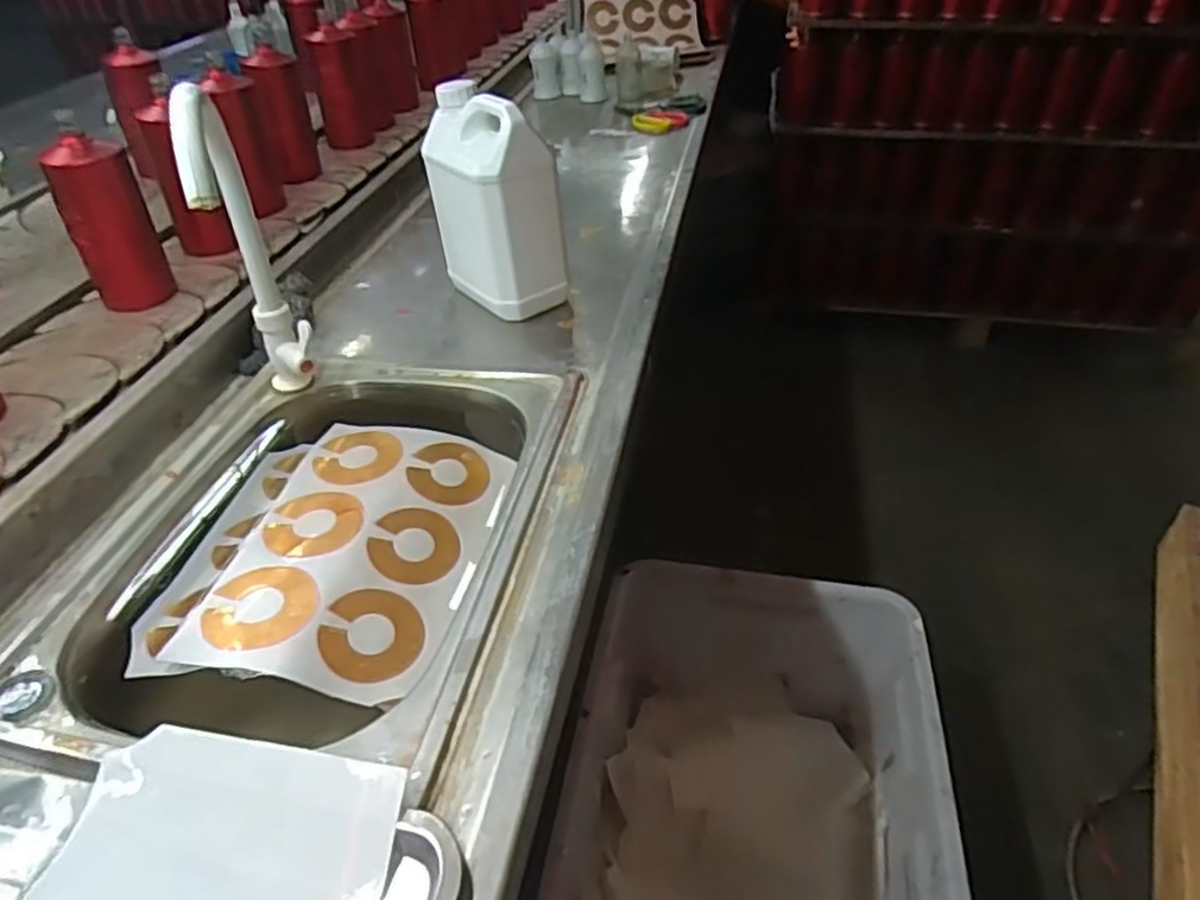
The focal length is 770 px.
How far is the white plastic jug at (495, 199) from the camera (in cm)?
87.6
